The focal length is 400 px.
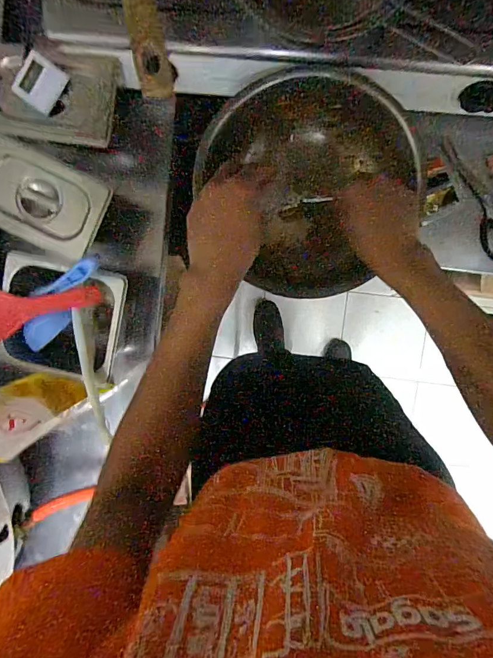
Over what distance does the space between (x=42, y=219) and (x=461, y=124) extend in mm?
597

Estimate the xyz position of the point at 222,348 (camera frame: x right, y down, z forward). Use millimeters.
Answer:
(-85, 67, 1406)

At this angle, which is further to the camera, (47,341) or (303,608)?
(47,341)

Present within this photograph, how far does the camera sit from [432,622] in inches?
8.70

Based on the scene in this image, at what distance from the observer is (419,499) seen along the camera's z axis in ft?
1.142

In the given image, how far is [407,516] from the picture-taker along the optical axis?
32.8 cm

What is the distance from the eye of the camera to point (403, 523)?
0.321 m

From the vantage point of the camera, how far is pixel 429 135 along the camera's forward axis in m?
0.582

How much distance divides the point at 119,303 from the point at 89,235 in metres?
0.100

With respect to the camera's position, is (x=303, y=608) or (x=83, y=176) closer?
(x=303, y=608)

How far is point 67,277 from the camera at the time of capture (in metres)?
0.522

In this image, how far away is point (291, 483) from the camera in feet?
1.121

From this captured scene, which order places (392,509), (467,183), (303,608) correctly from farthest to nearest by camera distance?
(467,183)
(392,509)
(303,608)

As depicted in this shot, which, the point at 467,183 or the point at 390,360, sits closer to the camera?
the point at 467,183

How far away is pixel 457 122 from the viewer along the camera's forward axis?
22.30 inches

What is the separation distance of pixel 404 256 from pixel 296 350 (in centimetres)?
100.2

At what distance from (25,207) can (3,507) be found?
1.314ft

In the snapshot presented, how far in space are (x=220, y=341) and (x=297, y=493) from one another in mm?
1090

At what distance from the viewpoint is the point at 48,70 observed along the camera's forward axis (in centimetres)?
51.5

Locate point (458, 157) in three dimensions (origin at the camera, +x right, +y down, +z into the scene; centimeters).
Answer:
(30.9, -25.1, 58.2)

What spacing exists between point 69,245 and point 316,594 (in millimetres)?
499

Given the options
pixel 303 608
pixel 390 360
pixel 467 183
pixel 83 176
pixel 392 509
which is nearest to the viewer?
pixel 303 608

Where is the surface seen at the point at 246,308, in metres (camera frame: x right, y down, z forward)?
(0.000, -0.072, 1.418)
